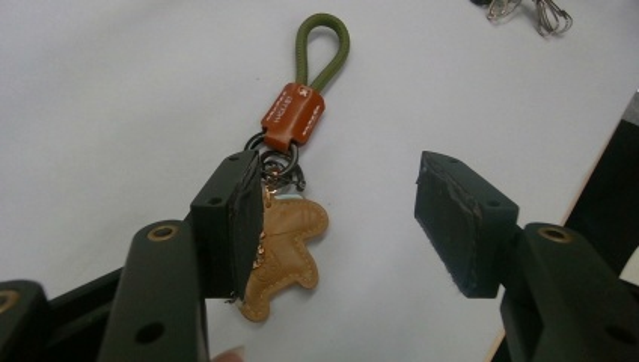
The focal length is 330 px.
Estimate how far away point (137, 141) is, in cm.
16.1
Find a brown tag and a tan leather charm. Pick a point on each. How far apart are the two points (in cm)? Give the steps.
Brown tag: at (291, 118), depth ≈ 16.9 cm
Tan leather charm: at (296, 217), depth ≈ 15.3 cm
Gap across the image ≈ 5.0 cm
Depth gap = 16.9 - 15.3 = 1.6 cm
Straight-line distance = √(gap across the image² + depth gap²) = √(5.0² + 1.6²) = 5.2 cm
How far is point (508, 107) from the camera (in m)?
0.22
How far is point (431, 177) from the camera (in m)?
0.10
